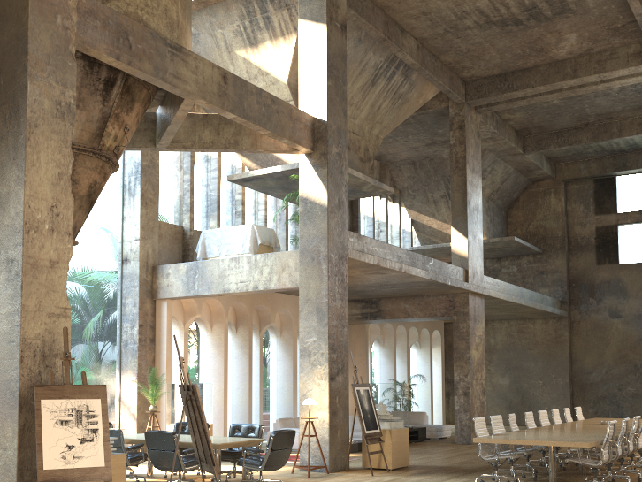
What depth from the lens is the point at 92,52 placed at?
32.6ft

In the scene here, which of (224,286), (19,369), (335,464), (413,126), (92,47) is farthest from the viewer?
(413,126)

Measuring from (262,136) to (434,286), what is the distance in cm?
661

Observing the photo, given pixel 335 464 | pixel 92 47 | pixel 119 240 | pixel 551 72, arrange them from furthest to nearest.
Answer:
pixel 119 240
pixel 551 72
pixel 335 464
pixel 92 47

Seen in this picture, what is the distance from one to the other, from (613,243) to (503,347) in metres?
5.19

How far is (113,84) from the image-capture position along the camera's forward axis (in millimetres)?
11181

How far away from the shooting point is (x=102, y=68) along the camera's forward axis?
11.0 m

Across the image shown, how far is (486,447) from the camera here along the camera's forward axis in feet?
38.4

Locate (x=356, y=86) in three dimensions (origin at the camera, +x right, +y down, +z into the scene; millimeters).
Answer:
(810, -3537, 18443)

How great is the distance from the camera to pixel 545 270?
28306 millimetres

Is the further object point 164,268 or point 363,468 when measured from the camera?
point 164,268

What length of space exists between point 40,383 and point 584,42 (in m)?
15.5

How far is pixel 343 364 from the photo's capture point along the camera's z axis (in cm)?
1385

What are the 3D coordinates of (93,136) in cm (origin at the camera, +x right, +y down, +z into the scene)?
(-327, -149, 1120)

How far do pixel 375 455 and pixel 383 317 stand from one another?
7.70 metres

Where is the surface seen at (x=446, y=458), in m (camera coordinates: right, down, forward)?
(2.57, 4.46, 15.73)

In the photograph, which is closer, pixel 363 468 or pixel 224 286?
pixel 363 468

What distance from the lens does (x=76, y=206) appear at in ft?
37.3

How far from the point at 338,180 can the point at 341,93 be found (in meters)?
1.68

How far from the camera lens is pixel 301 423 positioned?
13.5 m

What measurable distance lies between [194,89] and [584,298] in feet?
66.1

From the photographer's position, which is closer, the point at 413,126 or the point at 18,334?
the point at 18,334

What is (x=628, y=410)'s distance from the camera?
1039 inches
